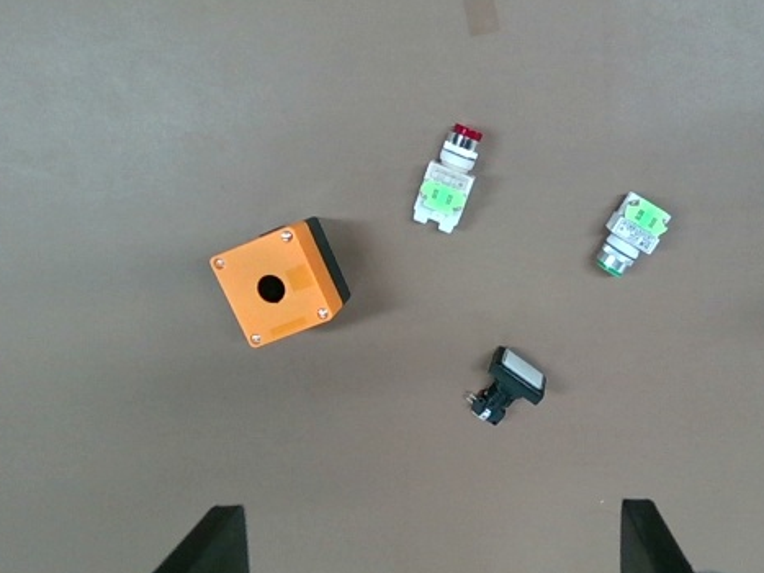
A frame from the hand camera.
1. Sideways distance, fingertips to the boxy orange housing near (282, 282)? Tell me briefly.
0.14 m to the left, approximately.
2. The black switch near (504, 383) sideways from the fingers: how far? Tell me briefly.
It's 0.03 m to the right.
3. Relative to the hand, does the capless switch near (633, 231) fall on the left or right? Tell me briefly.
Confirmed: right.
4. Does the extended centerline of the gripper come within 0.04 m of the red button near (444, 180)?
nope
